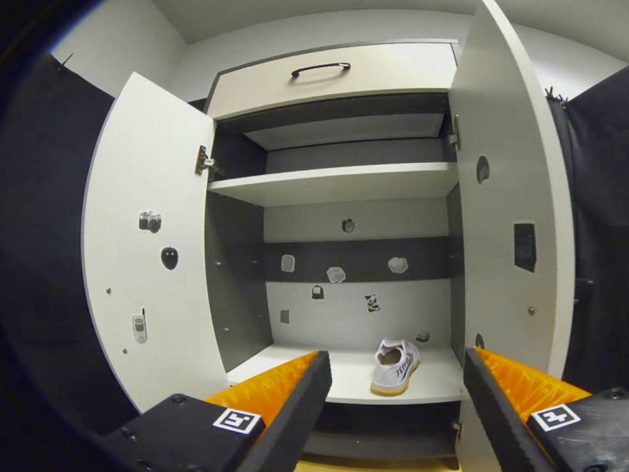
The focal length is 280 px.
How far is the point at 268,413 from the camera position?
8.8 centimetres

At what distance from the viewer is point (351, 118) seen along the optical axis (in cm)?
54.6

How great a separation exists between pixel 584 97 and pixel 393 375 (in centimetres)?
143.4

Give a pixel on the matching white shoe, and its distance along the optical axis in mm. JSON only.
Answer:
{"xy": [394, 366], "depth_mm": 427}

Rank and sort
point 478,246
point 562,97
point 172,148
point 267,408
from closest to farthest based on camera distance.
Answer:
point 267,408, point 478,246, point 172,148, point 562,97

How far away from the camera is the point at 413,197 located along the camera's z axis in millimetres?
641

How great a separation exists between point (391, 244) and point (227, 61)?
1.543m

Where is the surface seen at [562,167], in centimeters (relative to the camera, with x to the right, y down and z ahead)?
(15.8, -5.2, 12.2)

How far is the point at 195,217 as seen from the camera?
1.583 feet

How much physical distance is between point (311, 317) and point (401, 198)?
1.425ft

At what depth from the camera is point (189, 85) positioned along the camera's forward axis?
1.358 m

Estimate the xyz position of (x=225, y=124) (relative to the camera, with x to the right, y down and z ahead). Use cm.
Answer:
(-20.3, -25.6, 52.6)

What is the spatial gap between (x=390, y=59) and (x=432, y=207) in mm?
424

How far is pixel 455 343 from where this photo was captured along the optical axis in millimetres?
550

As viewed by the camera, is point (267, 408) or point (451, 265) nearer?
point (267, 408)

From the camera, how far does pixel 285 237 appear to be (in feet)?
2.550

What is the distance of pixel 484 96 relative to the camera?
224 millimetres

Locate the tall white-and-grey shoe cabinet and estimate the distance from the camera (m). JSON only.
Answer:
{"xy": [350, 185], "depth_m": 0.527}

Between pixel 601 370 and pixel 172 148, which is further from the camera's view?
pixel 601 370
